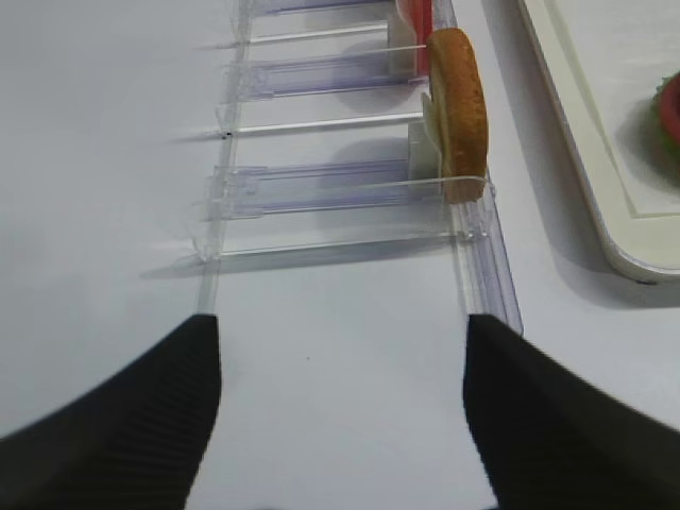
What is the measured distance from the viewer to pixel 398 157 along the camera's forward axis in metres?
0.400

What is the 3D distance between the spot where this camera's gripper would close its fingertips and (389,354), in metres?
0.201

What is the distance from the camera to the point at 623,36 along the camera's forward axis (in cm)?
42.7

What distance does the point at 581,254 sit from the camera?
337mm

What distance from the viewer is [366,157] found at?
0.404m

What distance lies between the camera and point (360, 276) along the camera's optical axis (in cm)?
34.6

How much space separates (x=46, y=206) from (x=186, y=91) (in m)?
0.149

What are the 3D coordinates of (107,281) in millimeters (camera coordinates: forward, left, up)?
(375, 167, -36)

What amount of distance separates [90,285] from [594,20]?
449 mm

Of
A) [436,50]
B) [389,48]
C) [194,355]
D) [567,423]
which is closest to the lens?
[567,423]

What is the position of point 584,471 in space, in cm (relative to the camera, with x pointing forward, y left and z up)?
(6.9, -3.2, -3.2)

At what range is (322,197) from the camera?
0.388 metres

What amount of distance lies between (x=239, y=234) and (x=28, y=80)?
0.293m

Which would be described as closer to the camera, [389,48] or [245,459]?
[245,459]

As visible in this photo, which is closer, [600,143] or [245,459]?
[245,459]

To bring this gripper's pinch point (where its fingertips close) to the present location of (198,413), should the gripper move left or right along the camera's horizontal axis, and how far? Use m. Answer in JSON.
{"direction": "left", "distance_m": 0.029}

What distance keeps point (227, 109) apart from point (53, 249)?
0.576ft

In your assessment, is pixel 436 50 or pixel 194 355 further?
pixel 436 50

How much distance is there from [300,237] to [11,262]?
8.71 inches

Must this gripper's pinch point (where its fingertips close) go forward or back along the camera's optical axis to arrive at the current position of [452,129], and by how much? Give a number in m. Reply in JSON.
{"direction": "forward", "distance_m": 0.158}

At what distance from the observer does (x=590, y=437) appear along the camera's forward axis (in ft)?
0.230

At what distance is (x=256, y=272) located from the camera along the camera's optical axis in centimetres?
35.8

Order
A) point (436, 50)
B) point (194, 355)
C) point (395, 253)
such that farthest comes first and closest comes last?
point (395, 253) > point (436, 50) > point (194, 355)

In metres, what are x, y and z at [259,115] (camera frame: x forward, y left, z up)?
(0.439, 0.069, 0.098)

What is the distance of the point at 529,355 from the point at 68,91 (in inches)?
19.85

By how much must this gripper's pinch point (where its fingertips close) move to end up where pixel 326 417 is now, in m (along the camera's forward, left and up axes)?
(0.180, 0.009, -0.079)

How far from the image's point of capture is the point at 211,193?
0.402m
